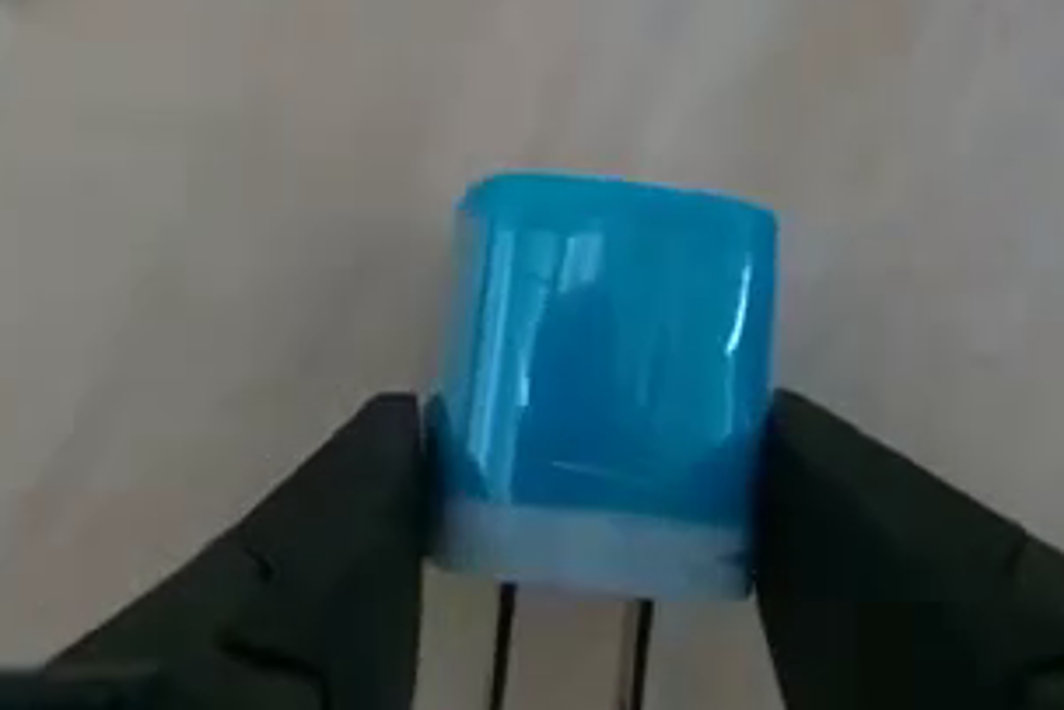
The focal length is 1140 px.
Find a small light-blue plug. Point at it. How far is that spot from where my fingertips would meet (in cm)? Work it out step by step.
Where the fingertips would meet: at (579, 432), depth ~ 11.0 cm
Small light-blue plug: at (614, 372), depth ~ 9.1 cm
Forward = object depth - fingertip depth = 9.1 - 11.0 = -1.9 cm
Right of the fingertips ~ 0.1 cm
Down from the fingertips ~ -0.8 cm
Distance = sqrt(forward**2 + right**2 + down**2) = sqrt((-1.9)**2 + 0.1**2 + (-0.8)**2) = 2.1 cm
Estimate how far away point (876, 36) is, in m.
0.129
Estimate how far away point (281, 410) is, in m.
0.120
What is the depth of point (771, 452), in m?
0.095
